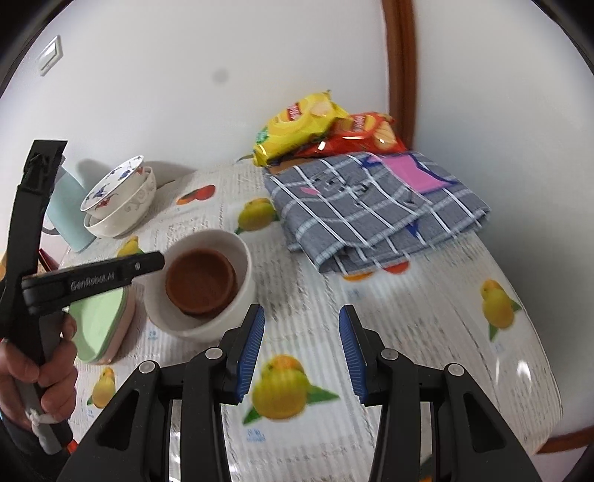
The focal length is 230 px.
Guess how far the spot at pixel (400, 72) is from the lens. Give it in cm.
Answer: Depth: 37.2 centimetres.
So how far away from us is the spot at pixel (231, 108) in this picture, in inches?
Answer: Depth: 16.0 inches.
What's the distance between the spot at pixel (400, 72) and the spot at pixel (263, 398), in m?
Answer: Around 0.645 metres.
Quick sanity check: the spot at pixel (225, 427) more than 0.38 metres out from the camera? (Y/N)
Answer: N
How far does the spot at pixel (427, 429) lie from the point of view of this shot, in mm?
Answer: Looks like 128 millimetres.
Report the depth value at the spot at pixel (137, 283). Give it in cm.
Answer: It's roughly 27.7 centimetres from the lens.
